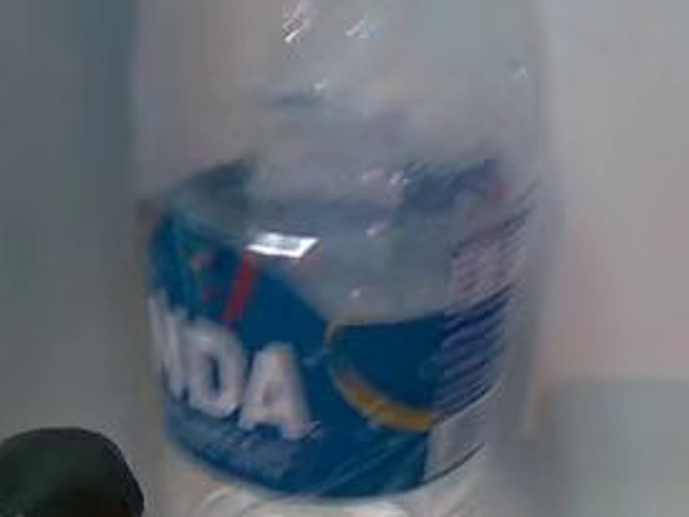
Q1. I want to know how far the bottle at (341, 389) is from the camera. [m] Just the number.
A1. 0.160

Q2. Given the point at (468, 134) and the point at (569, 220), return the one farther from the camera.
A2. point at (569, 220)

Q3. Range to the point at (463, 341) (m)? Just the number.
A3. 0.163

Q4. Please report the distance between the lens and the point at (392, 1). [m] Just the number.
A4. 0.148

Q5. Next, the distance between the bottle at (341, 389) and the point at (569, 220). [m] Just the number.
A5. 0.076

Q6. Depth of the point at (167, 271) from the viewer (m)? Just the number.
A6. 0.166

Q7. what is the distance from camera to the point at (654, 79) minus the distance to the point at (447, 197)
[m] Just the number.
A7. 0.048

